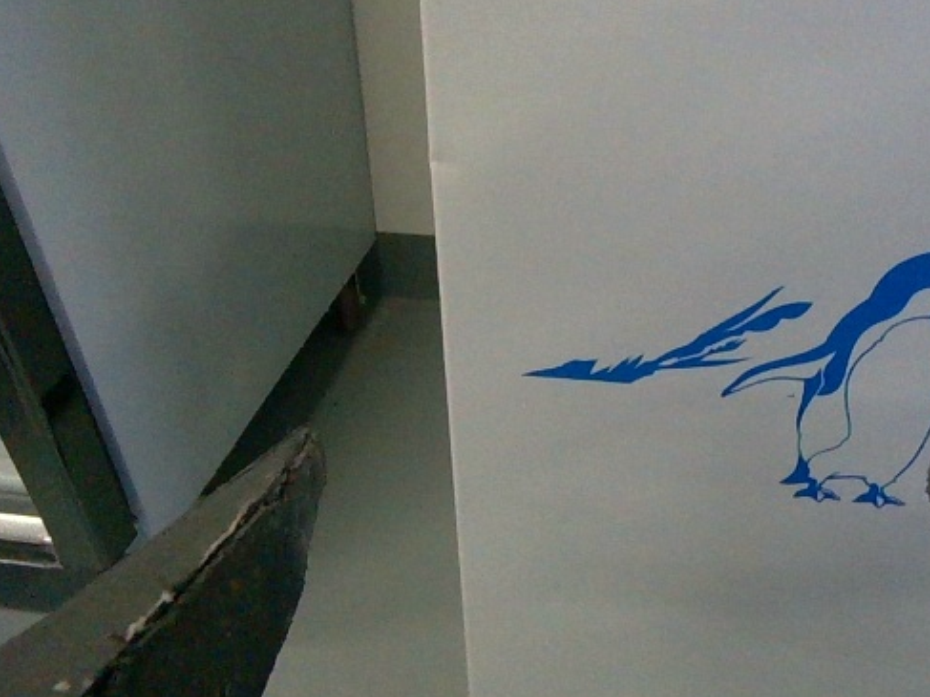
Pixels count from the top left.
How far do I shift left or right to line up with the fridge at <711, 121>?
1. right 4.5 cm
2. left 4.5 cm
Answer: 1
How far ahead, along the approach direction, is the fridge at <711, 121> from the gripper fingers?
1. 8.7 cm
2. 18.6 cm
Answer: 2
